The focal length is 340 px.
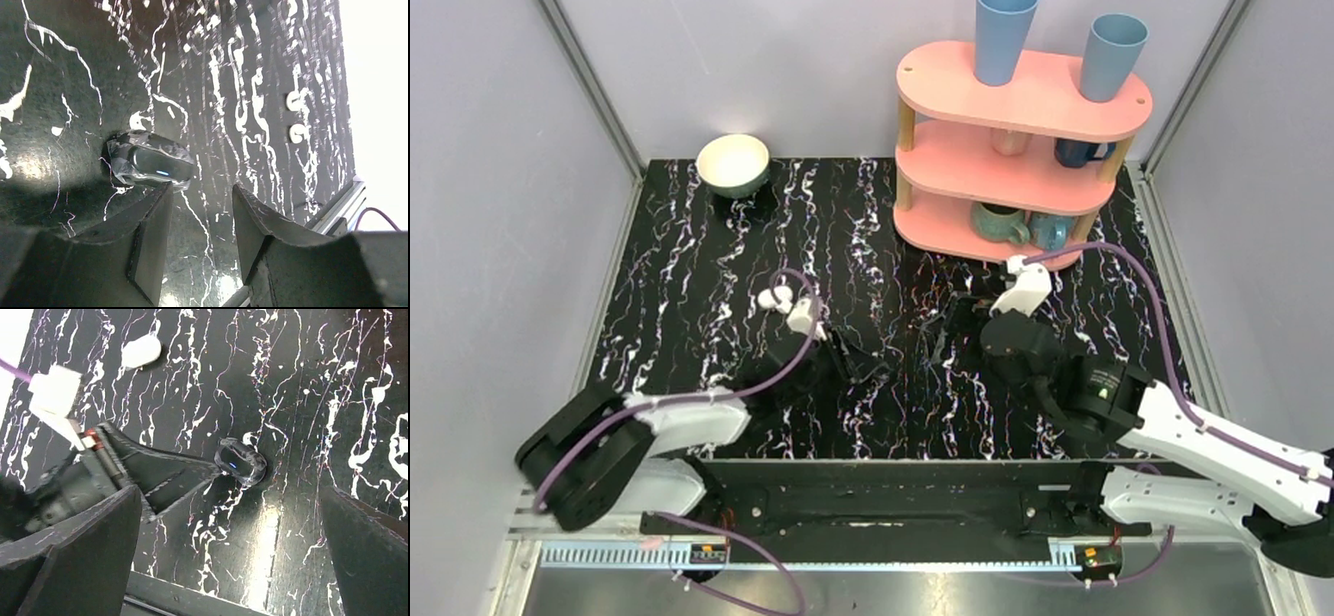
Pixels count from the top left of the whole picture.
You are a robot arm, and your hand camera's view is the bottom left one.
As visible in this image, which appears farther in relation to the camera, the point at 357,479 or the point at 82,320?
the point at 82,320

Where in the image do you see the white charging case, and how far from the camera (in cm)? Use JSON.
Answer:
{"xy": [141, 350], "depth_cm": 51.1}

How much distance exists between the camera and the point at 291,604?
14.10 inches

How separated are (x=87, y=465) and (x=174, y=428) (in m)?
0.20

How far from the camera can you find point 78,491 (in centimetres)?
30.8

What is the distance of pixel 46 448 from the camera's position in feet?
2.00

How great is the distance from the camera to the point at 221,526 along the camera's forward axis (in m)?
0.42

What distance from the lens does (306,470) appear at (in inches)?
14.72

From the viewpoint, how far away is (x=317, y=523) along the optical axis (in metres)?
0.36

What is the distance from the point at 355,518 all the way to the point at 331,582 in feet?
0.89

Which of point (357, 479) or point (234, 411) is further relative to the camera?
point (234, 411)

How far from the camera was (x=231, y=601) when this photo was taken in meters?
0.39

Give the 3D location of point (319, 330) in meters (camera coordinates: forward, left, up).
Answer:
(0.394, -0.141, 0.160)

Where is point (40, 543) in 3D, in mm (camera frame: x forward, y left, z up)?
(90, 41, -21)

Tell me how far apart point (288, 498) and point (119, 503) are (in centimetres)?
28.2

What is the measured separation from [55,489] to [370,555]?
280 millimetres

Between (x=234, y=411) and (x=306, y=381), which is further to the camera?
(x=234, y=411)

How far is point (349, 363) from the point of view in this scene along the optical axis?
1.209ft
